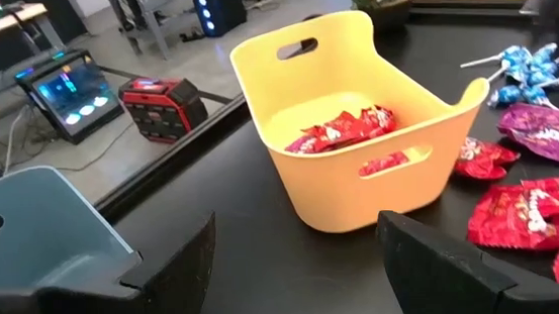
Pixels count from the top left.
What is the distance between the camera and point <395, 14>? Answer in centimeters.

61.8 cm

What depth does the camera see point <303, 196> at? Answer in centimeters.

27.9 cm

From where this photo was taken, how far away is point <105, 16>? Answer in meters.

4.587 m

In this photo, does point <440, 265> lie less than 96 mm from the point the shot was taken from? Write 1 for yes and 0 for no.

1

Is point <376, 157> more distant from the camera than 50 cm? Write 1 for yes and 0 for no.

0

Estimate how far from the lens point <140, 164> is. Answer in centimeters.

197.1 cm

